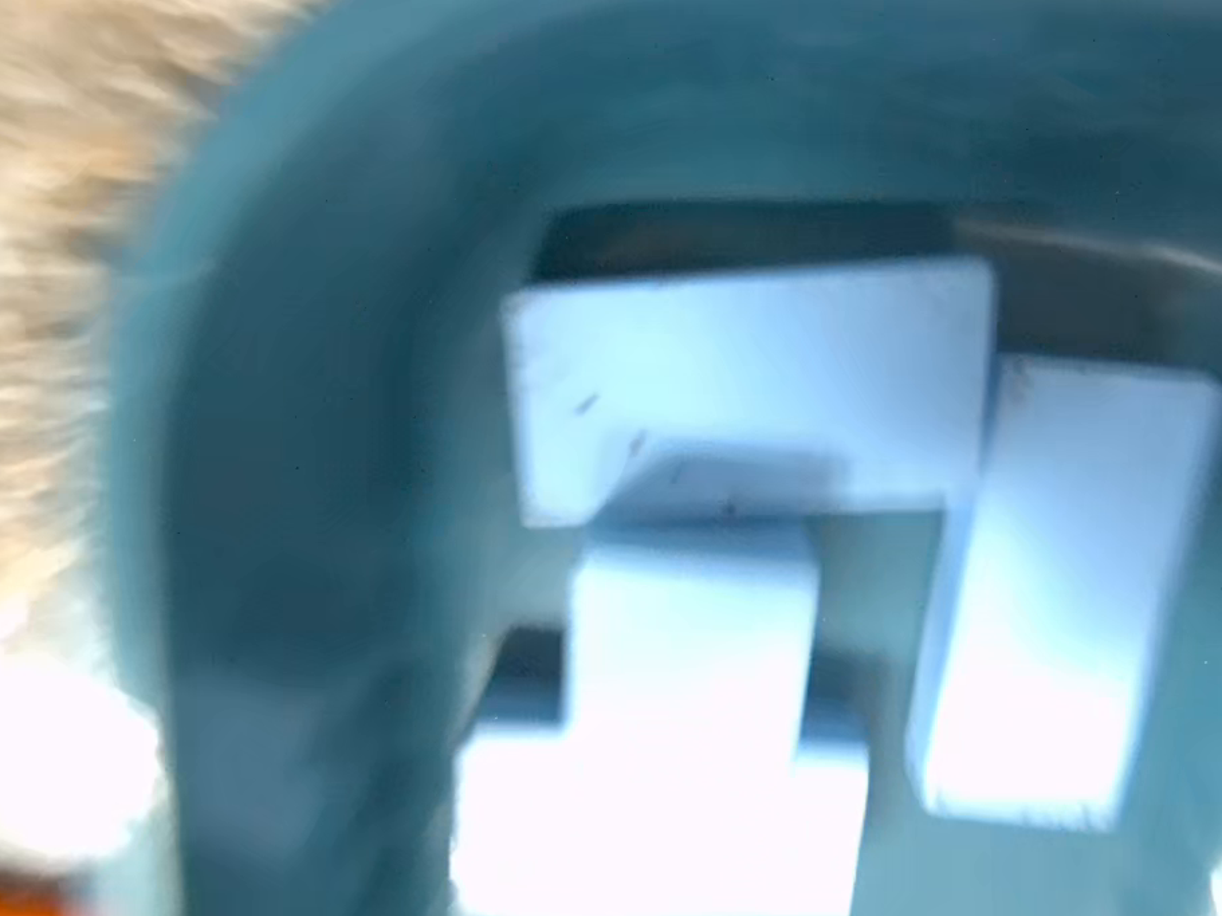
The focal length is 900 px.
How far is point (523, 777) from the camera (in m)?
0.135
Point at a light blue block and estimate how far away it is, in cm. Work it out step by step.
Location: (790, 388)
Edge pixels: (513, 412), (988, 380)
Size in the image = √((988 - 513)² + (412 - 380)²) = 476 px
True size ≈ 6.1 cm
Depth = focal length · true size / size in the image = 900 · 6.1 / 476 = 11.5 cm
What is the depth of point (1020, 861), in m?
0.154
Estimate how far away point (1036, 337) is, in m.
0.127
